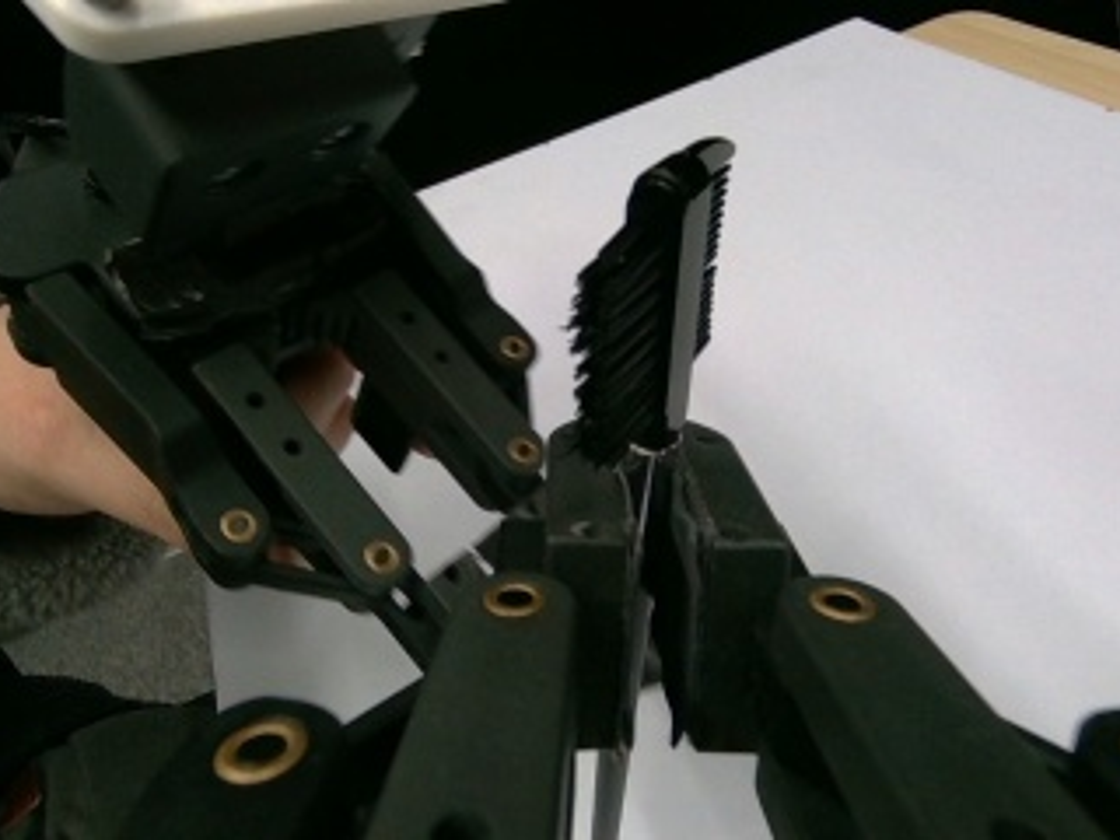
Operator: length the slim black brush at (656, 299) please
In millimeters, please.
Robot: 33 mm.
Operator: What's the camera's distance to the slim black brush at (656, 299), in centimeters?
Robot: 8.2 cm.
